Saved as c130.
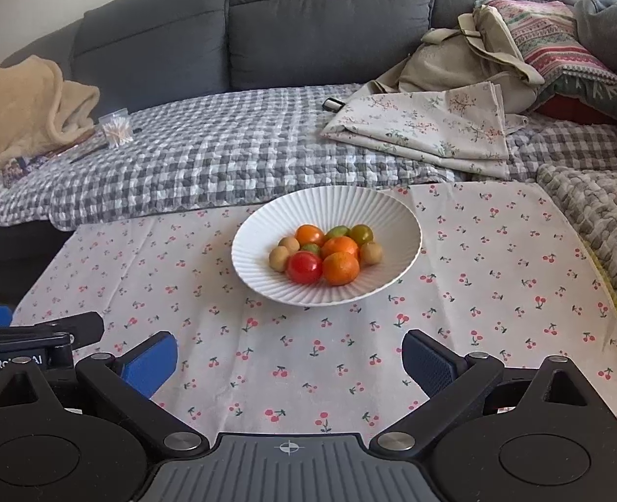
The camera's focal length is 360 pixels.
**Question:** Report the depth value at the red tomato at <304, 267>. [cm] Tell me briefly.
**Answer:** Close to 37.6 centimetres.

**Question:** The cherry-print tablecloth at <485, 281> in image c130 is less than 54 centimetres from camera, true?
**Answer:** Yes.

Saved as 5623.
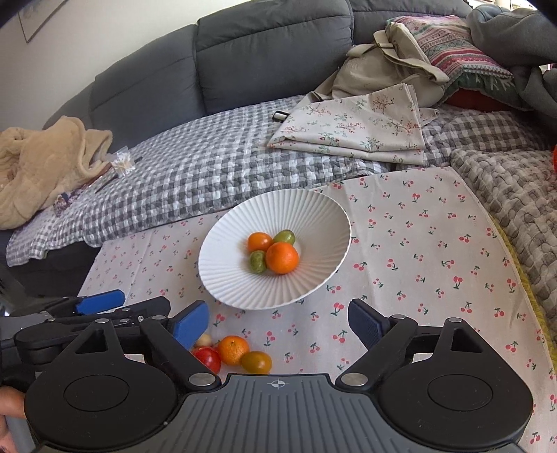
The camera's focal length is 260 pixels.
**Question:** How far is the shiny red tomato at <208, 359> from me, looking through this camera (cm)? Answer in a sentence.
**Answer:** It's roughly 26.7 centimetres from the lens.

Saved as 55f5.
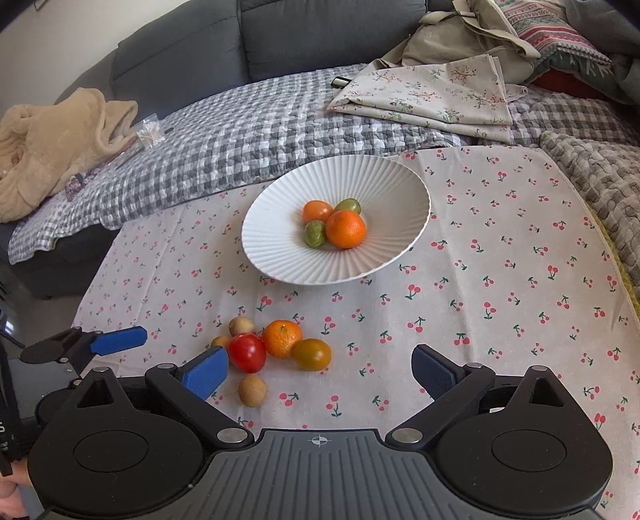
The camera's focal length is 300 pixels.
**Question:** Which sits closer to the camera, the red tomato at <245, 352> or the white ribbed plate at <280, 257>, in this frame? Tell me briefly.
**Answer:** The red tomato, by the look of it.

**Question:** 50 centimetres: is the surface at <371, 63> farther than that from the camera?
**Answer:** Yes.

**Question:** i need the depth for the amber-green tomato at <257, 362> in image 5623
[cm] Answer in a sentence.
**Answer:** It's roughly 25.7 centimetres from the lens.

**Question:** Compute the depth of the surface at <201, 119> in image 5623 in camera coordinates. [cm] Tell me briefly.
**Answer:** Depth: 84.2 centimetres.

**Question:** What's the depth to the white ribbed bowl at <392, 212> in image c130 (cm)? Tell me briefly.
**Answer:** Depth: 44.3 centimetres.

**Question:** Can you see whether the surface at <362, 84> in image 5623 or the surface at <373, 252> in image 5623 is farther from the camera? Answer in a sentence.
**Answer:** The surface at <362, 84> in image 5623 is further away.

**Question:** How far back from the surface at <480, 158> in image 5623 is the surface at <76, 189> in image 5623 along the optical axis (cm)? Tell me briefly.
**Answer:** Something like 49.8 centimetres.

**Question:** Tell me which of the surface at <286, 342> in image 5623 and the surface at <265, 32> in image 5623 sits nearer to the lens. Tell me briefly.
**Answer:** Looks like the surface at <286, 342> in image 5623.

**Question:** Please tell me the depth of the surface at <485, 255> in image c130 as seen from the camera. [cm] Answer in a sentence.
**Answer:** The depth is 40.4 centimetres.

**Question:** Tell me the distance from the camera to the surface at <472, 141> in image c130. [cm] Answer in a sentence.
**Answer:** It's roughly 53.6 centimetres from the lens.

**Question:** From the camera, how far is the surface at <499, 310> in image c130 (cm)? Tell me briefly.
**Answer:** 33.9 centimetres or so.

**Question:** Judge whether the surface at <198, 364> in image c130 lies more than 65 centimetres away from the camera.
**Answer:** No.

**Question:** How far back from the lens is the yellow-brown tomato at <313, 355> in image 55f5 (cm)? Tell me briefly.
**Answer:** 24.8 centimetres from the camera.

